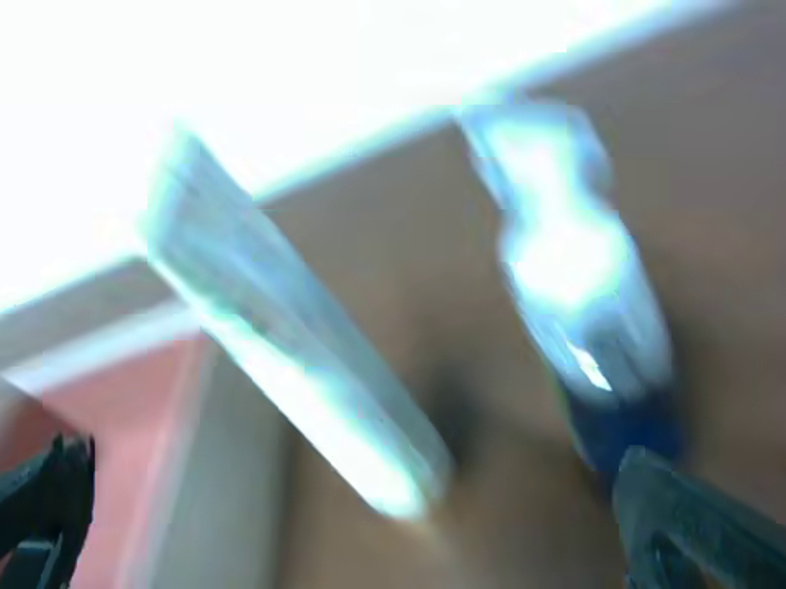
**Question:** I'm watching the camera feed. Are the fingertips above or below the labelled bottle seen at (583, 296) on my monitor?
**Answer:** below

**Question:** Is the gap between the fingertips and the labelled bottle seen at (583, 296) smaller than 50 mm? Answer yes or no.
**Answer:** no

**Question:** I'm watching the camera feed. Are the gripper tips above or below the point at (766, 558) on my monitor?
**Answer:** above

